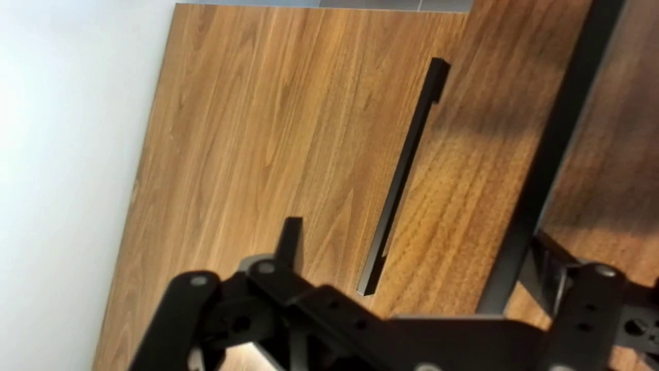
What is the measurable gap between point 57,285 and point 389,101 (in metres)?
0.672

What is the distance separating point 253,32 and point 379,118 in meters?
0.250

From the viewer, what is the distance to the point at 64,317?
69.8cm

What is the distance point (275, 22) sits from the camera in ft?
1.606

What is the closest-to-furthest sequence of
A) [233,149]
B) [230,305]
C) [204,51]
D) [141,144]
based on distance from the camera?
[230,305] → [233,149] → [204,51] → [141,144]

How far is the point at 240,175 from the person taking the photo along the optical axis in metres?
0.512

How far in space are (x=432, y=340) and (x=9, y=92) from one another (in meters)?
0.671

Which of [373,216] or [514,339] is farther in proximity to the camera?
[373,216]

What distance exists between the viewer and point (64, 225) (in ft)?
2.116

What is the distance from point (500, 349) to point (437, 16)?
1.103ft

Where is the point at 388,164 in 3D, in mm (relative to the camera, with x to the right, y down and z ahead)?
(56, -22, 371)

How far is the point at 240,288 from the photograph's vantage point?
114 millimetres

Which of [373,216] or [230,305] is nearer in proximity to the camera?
[230,305]

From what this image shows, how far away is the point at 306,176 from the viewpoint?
437mm

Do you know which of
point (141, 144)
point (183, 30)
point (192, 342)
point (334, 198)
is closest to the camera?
point (192, 342)

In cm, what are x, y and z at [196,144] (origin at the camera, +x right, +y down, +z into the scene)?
(-20.9, -6.6, 58.5)

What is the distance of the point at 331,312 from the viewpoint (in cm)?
8.8

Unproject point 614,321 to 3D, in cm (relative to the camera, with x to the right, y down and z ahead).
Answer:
(6.4, 3.0, 8.6)

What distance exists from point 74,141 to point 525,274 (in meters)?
0.685

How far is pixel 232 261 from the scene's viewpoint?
0.510 metres

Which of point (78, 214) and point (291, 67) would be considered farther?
point (78, 214)

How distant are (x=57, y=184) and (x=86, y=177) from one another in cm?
4.2

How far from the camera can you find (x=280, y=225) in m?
0.457
